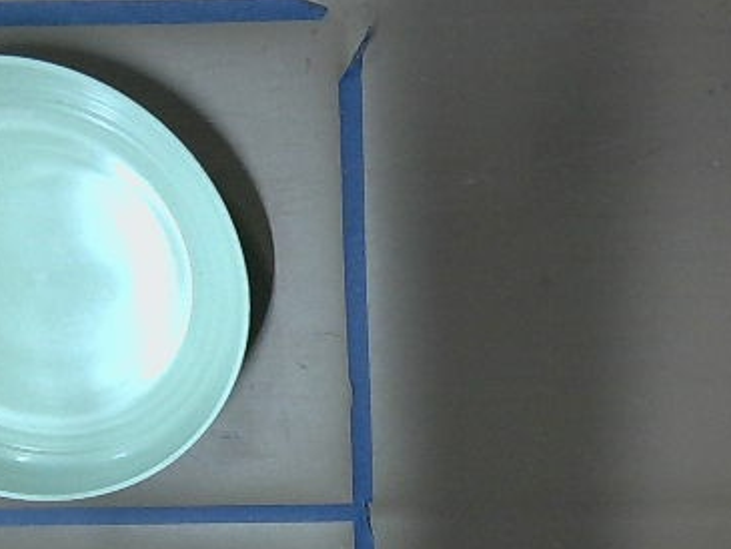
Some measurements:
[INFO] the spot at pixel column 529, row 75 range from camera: 0.398 m
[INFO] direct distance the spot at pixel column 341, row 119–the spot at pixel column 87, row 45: 0.111 m
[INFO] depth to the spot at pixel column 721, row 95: 0.396 m
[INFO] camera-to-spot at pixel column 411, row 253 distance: 0.424 m
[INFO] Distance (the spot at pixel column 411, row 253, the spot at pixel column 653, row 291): 0.112 m
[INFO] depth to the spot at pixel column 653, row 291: 0.422 m
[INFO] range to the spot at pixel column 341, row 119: 0.409 m
